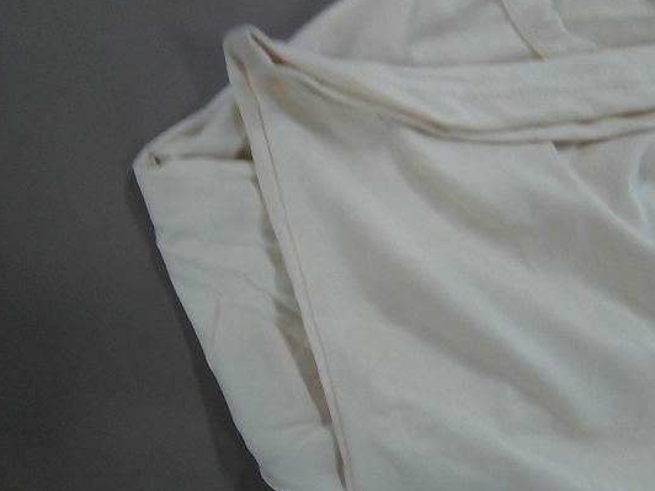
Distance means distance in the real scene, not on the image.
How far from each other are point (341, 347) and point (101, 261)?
0.328ft

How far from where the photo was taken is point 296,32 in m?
0.24

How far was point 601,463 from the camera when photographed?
24.5 cm

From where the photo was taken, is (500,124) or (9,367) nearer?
(9,367)

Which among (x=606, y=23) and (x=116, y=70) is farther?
(x=606, y=23)

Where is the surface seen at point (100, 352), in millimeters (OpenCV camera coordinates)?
(-86, 41, 216)

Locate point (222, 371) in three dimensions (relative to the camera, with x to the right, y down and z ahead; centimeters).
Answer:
(-4.0, 4.8, 21.5)

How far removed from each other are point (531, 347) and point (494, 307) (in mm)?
24

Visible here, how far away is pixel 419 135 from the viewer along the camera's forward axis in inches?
9.56

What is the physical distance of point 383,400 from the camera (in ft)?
0.77

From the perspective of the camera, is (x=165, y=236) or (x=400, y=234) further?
(x=400, y=234)

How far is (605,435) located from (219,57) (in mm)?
228

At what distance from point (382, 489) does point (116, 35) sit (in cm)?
20.9

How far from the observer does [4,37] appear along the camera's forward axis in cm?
21.6

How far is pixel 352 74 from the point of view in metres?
0.24

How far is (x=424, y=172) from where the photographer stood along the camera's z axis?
24.2 centimetres

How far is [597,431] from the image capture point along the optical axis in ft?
0.81

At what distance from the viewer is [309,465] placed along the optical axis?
0.22 meters

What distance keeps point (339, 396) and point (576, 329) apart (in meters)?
0.11

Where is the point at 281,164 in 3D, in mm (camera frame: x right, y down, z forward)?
(-19, -33, 230)

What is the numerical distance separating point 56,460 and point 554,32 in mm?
269
